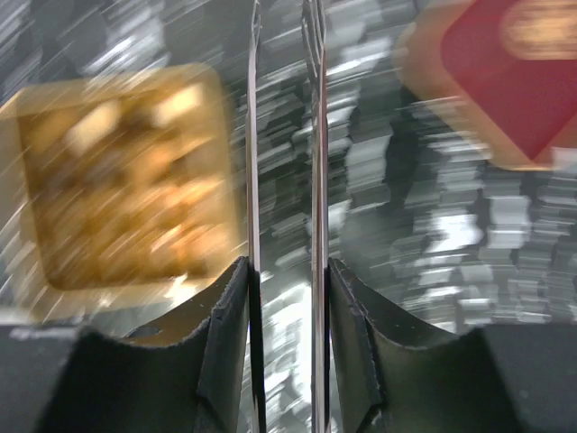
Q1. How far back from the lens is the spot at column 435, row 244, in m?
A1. 0.347 m

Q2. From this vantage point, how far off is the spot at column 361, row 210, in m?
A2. 0.346 m

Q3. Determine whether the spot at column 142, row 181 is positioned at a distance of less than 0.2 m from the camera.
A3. nope

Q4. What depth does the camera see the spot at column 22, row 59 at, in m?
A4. 0.345 m

